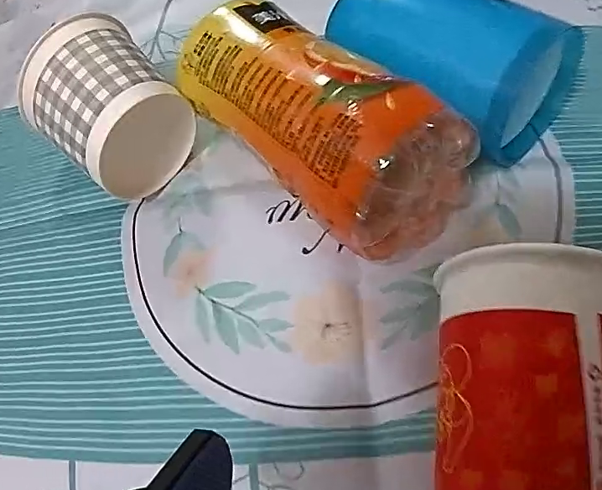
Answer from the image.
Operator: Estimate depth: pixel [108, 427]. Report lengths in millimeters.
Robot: 187 mm or so.
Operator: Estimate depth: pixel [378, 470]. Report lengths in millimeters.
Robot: 158 mm or so.
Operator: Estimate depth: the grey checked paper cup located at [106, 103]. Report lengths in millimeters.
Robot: 200 mm or so.
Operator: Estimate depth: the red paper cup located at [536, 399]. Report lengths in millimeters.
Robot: 105 mm or so.
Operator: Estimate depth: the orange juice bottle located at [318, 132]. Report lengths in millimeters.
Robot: 166 mm or so.
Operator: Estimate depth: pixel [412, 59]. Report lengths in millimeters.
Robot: 191 mm or so.
